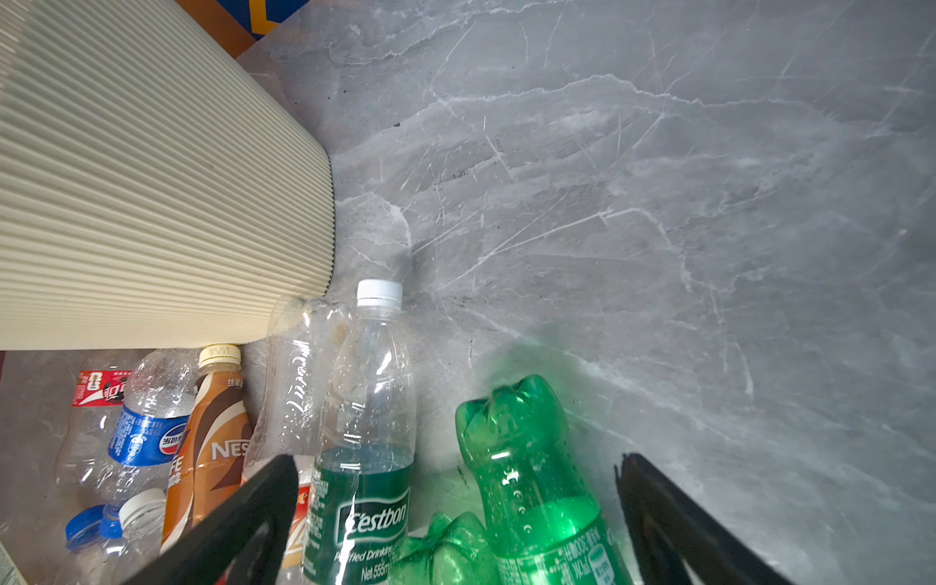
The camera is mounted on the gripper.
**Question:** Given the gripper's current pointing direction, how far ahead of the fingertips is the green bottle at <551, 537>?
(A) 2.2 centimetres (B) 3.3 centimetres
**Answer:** (A) 2.2 centimetres

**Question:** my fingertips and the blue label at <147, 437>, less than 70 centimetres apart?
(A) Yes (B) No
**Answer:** (A) Yes

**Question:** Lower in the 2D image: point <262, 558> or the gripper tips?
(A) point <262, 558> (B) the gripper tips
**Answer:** (A) point <262, 558>

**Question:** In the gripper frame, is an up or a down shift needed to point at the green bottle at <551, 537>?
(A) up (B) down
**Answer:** (B) down

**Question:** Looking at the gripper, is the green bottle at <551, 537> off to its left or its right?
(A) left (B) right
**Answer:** (B) right

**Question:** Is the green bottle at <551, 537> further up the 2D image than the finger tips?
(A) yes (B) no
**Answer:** (B) no

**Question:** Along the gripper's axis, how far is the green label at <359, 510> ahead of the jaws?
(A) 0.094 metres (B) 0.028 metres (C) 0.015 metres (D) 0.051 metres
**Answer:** (D) 0.051 metres

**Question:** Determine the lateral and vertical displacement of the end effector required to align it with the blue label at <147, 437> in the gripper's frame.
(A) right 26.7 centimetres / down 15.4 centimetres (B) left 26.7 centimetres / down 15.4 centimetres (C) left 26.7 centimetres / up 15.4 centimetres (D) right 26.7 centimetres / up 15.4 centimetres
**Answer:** (B) left 26.7 centimetres / down 15.4 centimetres

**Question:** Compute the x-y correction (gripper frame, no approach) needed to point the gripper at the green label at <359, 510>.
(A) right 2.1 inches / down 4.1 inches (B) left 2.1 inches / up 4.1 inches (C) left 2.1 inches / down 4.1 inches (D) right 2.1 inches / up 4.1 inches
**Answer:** (C) left 2.1 inches / down 4.1 inches

